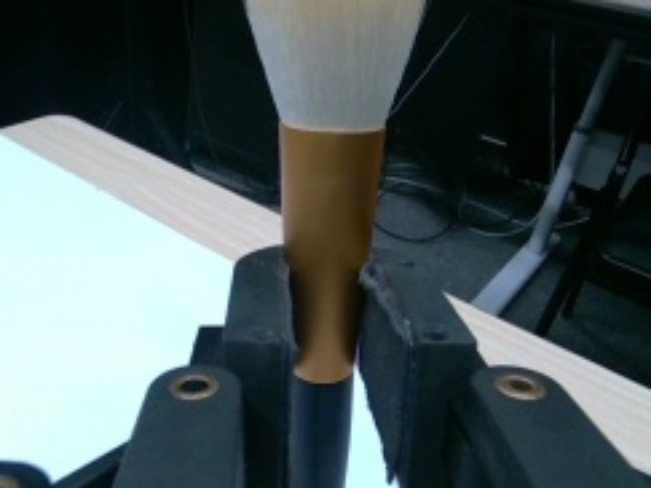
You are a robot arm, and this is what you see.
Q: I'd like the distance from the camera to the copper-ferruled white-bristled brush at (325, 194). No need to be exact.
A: 3 in.
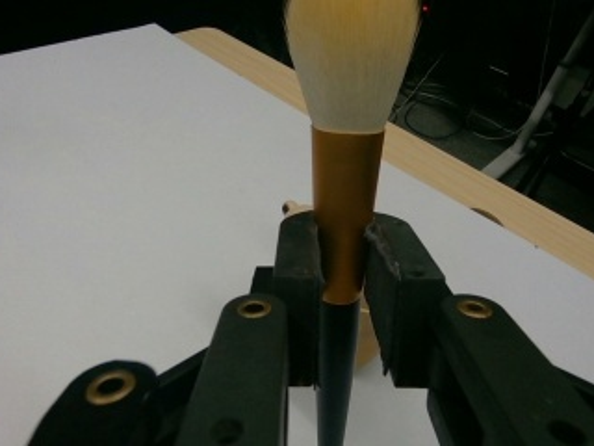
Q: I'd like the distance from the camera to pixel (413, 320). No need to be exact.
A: 3 in.
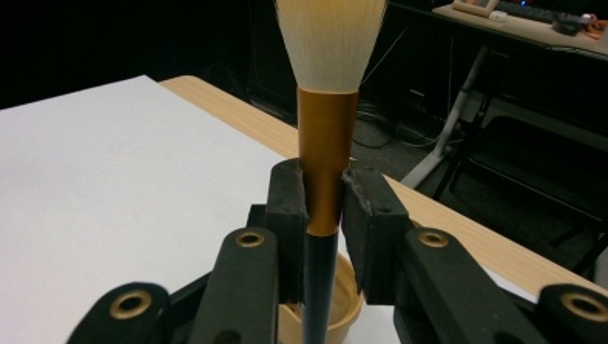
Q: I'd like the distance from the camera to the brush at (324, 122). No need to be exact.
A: 3 in.
